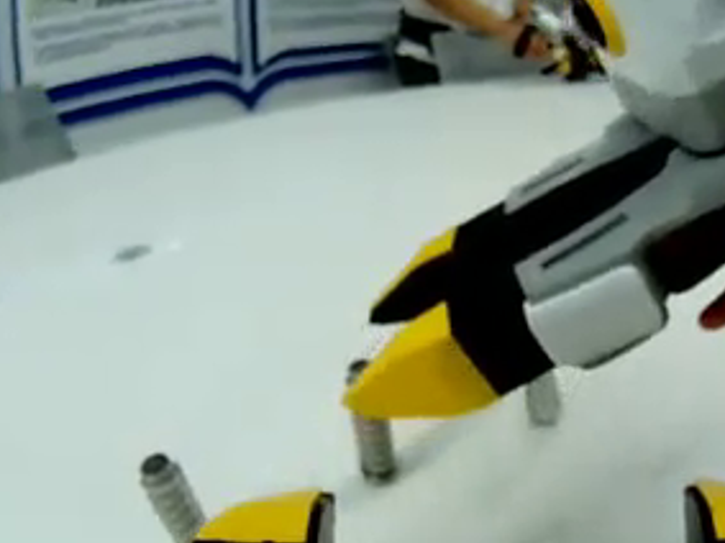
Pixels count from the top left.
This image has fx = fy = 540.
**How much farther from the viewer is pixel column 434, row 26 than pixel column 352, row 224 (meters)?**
Pixel column 434, row 26 sits 0.97 m further back.

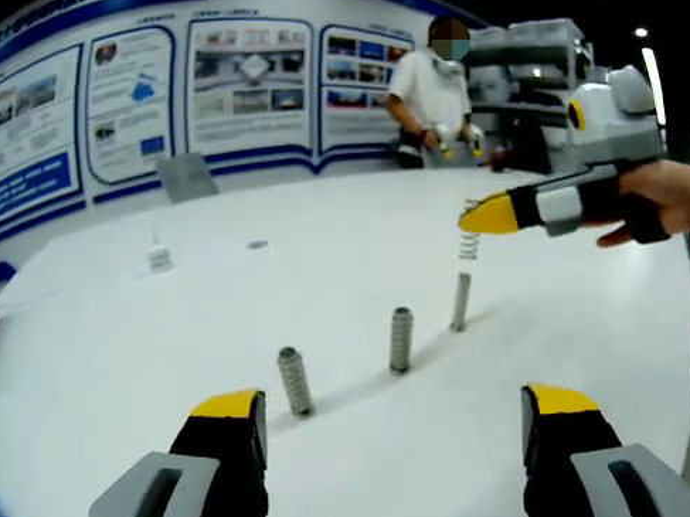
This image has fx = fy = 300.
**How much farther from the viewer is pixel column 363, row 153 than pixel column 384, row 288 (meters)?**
Pixel column 363, row 153 sits 2.15 m further back.

